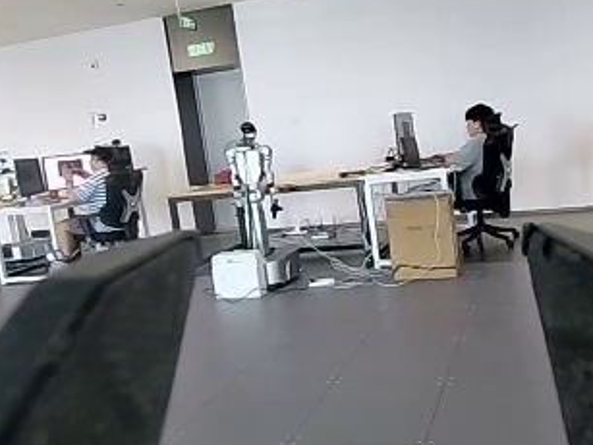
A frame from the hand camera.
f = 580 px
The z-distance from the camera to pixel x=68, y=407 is 7 centimetres.
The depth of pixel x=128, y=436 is 8 centimetres.
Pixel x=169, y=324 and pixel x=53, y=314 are 2 centimetres apart.
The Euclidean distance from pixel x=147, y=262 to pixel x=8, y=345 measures 2 centimetres.
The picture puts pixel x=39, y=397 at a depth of 6 centimetres.
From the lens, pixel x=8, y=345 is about 7 centimetres away.
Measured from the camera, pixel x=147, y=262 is 8 centimetres away.
